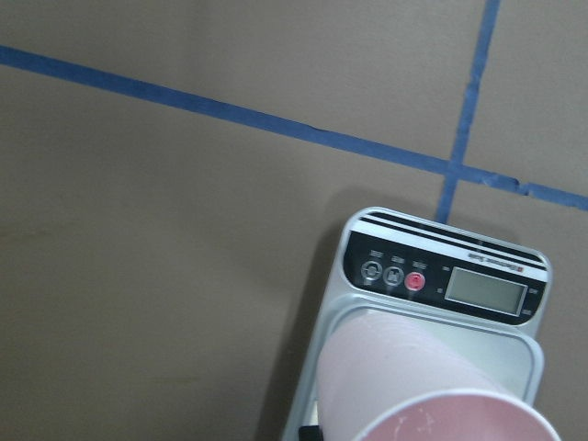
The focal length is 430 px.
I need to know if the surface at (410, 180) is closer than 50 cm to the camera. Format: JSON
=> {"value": true}
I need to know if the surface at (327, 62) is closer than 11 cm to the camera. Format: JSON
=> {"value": false}
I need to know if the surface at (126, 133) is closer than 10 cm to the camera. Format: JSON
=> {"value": false}
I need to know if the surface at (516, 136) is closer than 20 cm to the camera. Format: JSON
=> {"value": false}
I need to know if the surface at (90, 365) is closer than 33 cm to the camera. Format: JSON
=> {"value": true}
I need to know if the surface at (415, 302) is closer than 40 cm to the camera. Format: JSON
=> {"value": true}
